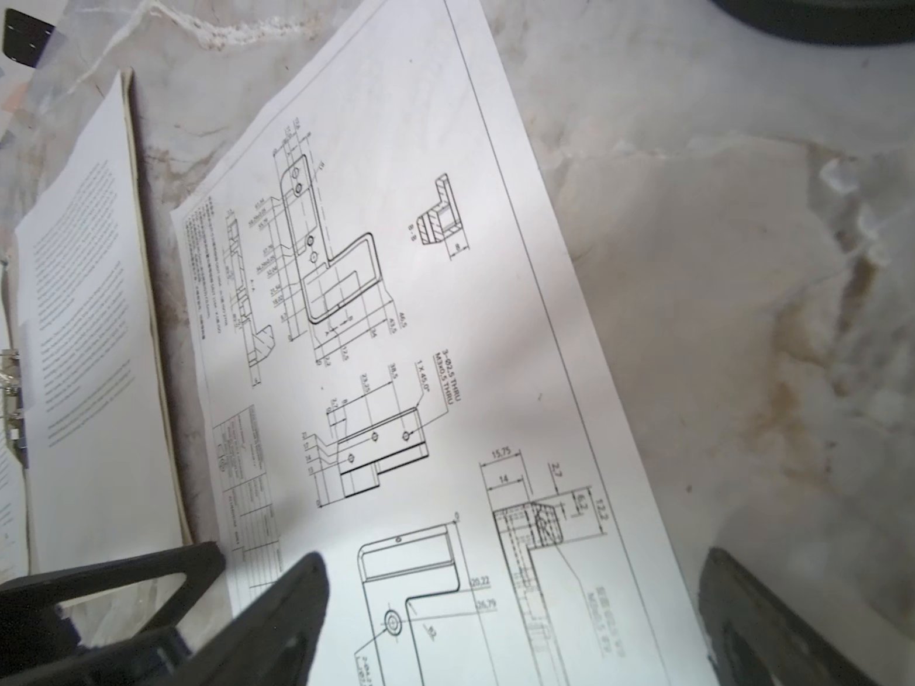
The approach-axis offset between the TCP and the line drawings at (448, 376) is 2 in.
With respect to the fingers, the line drawings are located on the left.
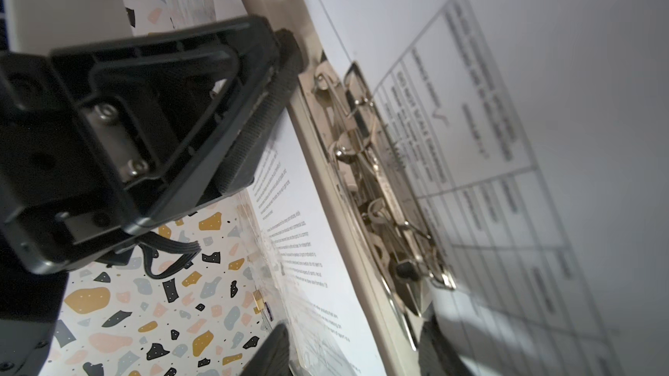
The approach-axis offset between the TCP and the metal clip at (371, 183) is 1 in.
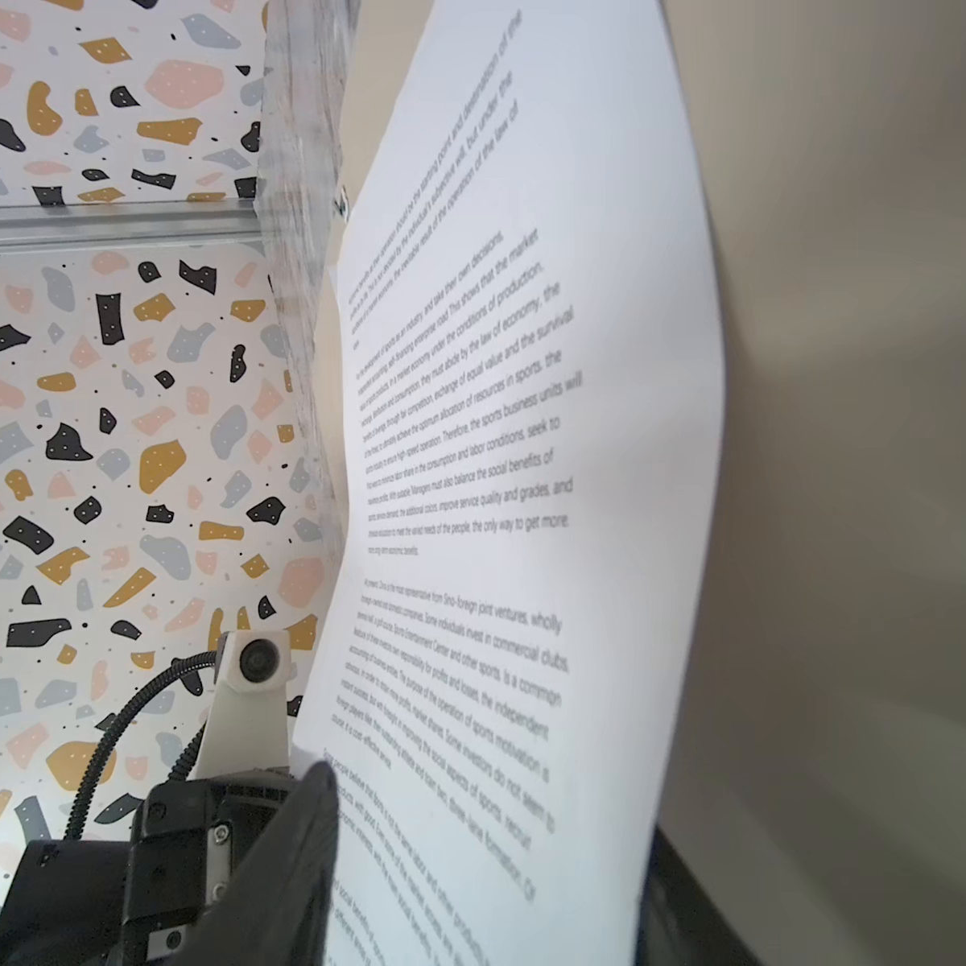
The approach-axis offset between the TCP and the paper at (518, 468) is 2 in.
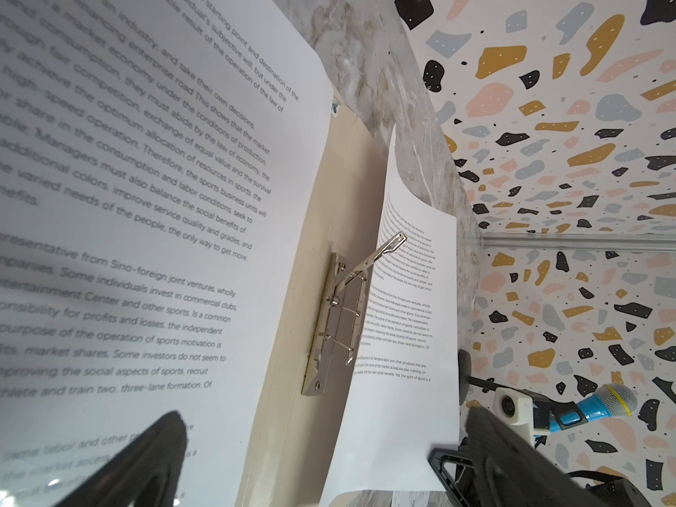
The approach-axis offset between the TCP and the raised clip at (348, 316) is 5 in.
